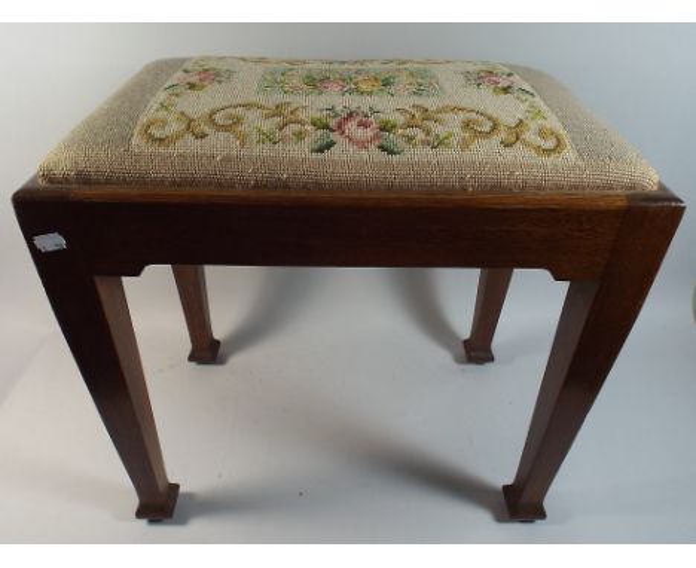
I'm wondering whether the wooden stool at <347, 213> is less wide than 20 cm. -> No.
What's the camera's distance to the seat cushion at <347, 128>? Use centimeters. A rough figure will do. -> 66 cm.
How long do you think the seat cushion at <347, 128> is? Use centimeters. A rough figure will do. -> 47 cm.
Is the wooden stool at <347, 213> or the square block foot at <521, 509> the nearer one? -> The wooden stool.
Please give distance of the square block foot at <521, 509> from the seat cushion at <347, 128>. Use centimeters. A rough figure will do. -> 45 cm.
